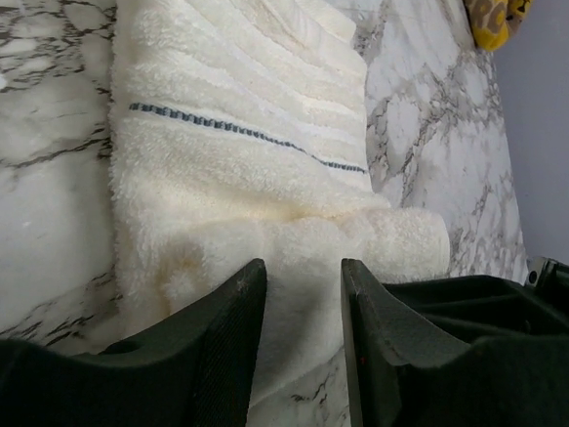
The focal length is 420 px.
What depth would a depth sensor at the camera report for pixel (503, 87)?
1: 30.0 cm 2: 285.5 cm 3: 63.6 cm 4: 134.7 cm
Answer: 3
For this image, determine the depth of pixel (100, 277).
1: 22.6 cm 2: 13.1 cm
Answer: 2
Identify whichever of pixel (185, 167) and pixel (539, 89) lies farther from the camera.
1: pixel (185, 167) 2: pixel (539, 89)
Answer: 2
I need to know which is nearer the camera, pixel (563, 130) or pixel (440, 140).
1: pixel (563, 130) 2: pixel (440, 140)
Answer: 2
Give me the depth of pixel (423, 164).
1: 54.4 cm 2: 34.1 cm
Answer: 2
What's the spatial distance between pixel (440, 140) and pixel (423, 164)?
1: 1.6 cm 2: 5.7 cm 3: 3.0 cm 4: 10.8 cm
Answer: 2
